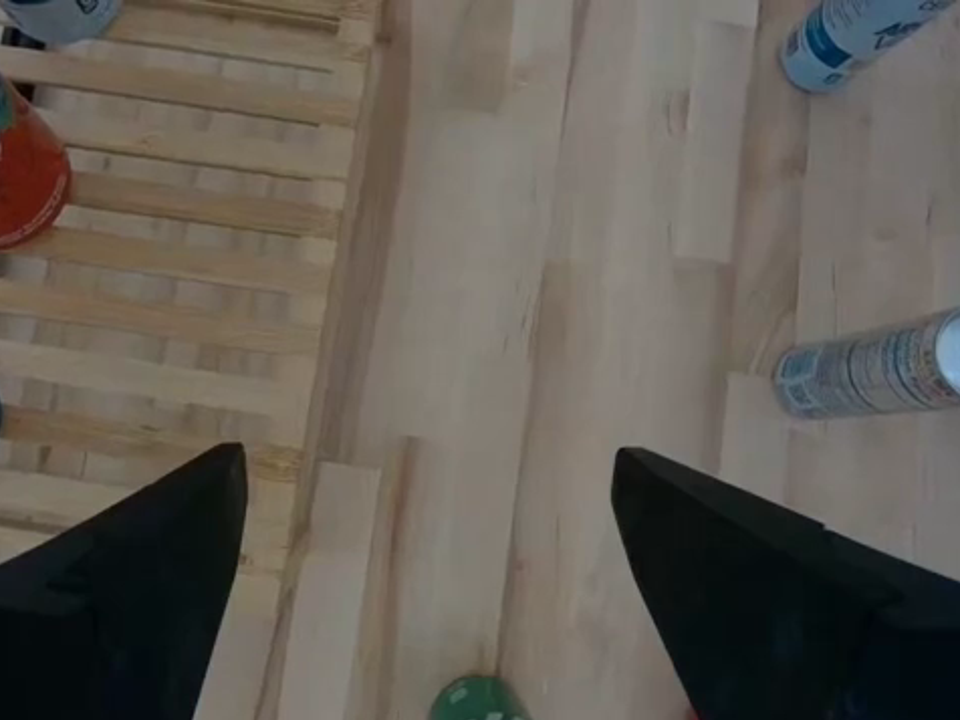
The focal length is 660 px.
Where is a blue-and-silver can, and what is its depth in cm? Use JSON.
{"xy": [944, 362], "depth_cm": 32.8}
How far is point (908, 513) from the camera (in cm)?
45.1
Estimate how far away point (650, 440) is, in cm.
45.2
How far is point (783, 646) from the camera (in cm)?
7.0
